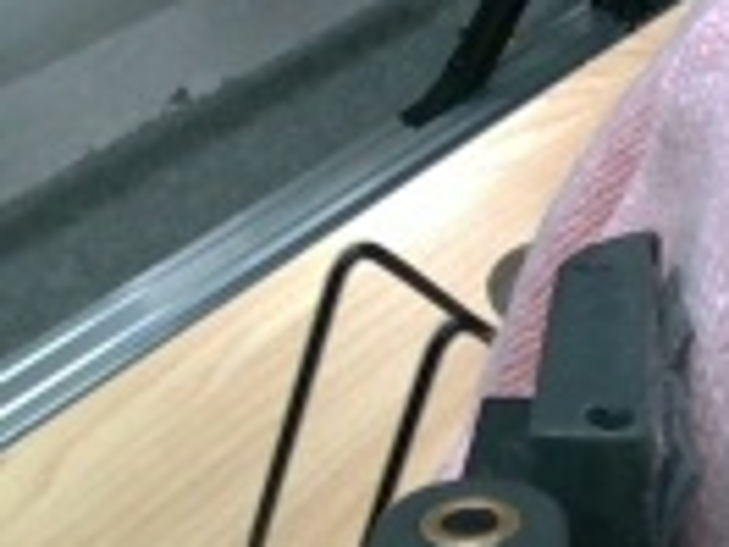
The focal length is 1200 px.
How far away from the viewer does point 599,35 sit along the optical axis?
1.544 meters

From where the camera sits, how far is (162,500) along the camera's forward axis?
410mm

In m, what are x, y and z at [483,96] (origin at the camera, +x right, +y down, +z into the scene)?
(0.151, -0.220, 1.497)

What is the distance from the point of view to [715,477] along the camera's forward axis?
82 mm

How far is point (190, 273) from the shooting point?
1.333 metres

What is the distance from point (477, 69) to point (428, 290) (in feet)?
3.494

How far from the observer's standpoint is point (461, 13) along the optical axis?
1.617 meters

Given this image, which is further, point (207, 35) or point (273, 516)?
point (207, 35)

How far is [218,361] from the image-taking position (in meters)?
0.449

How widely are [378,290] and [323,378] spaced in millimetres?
45

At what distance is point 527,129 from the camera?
51.6 cm

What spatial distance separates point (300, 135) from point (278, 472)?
3.609 ft

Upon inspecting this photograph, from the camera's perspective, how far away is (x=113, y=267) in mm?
1356

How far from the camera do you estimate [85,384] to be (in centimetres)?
124.0

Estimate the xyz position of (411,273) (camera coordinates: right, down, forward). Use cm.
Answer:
(1.9, 0.0, 45.2)

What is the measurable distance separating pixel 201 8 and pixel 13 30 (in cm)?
23.6

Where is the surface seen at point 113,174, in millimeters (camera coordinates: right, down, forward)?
(-273, -113, 1461)

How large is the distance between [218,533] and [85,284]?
3.204 feet

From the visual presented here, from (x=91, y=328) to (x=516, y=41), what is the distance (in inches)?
25.39
